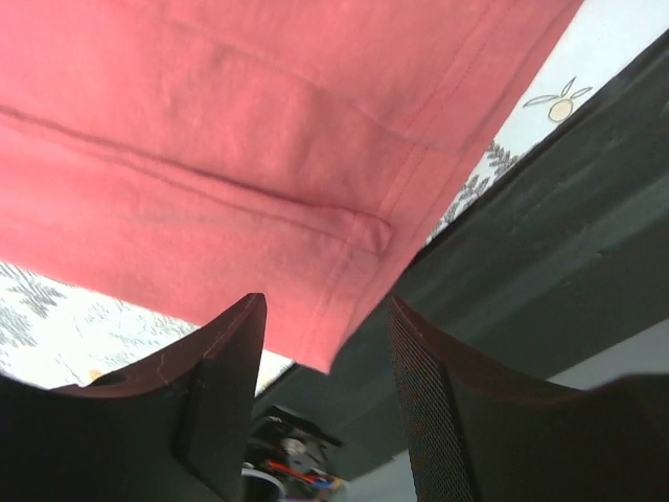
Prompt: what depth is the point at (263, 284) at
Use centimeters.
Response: Its depth is about 22.8 cm.

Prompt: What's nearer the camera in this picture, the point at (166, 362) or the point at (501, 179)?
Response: The point at (166, 362) is nearer the lens.

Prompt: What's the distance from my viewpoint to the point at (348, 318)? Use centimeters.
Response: Approximately 23.4 cm.

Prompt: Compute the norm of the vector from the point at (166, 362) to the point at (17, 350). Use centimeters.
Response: That's roughly 30.0 cm.

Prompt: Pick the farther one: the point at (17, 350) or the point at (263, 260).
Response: Farther: the point at (17, 350)

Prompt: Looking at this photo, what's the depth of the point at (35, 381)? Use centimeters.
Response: That's 32.9 cm.

